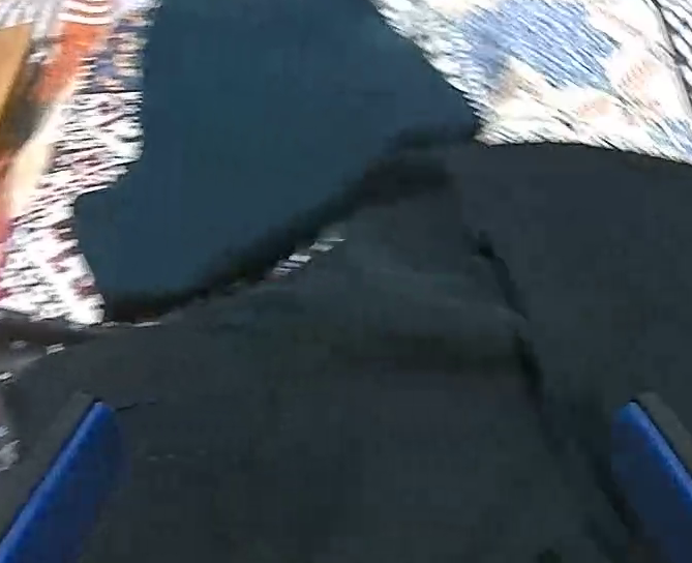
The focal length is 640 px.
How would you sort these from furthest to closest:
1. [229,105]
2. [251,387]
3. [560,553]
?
[229,105]
[251,387]
[560,553]

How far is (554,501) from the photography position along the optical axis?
0.620ft

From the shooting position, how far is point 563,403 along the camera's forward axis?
0.685 ft

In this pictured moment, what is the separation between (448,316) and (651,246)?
0.10 m

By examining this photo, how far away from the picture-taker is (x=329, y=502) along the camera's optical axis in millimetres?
215

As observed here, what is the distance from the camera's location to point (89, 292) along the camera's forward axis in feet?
1.21

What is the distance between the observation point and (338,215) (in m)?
0.36

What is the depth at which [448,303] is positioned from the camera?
24.5 centimetres

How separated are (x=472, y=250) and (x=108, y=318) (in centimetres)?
22.3

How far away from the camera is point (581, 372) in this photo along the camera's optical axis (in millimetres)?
215

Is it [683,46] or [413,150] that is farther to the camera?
[683,46]

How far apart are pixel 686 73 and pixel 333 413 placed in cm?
36.3

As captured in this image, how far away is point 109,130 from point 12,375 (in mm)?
242

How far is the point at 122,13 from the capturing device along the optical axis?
0.58m

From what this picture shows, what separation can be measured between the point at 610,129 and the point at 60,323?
1.117ft

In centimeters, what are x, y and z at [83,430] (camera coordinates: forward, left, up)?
(9.8, 4.4, -2.5)

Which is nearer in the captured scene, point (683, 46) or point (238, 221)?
point (238, 221)

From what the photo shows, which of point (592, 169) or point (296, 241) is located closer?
point (592, 169)

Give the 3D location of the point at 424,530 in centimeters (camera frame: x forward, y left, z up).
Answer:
(19.6, -2.5, -8.1)

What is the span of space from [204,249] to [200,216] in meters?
0.03

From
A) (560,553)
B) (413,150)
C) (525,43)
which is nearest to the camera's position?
(560,553)

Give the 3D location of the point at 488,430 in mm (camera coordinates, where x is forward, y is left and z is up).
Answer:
(213, -49, -52)

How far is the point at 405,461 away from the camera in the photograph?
0.21m
